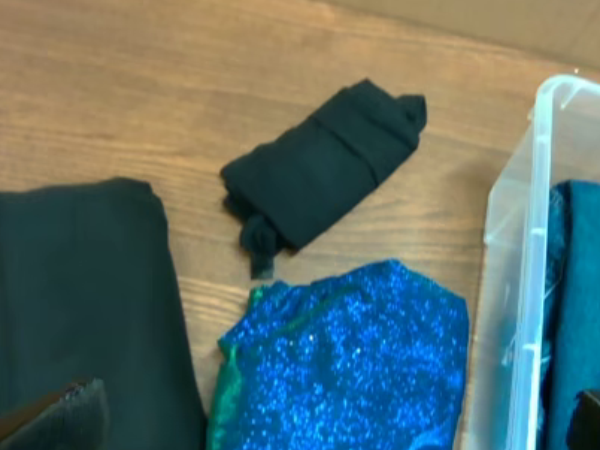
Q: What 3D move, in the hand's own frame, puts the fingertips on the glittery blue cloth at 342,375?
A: Right by 0.4cm; down by 15.5cm; forward by 17.8cm.
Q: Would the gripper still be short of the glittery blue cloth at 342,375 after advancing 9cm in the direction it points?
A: Yes.
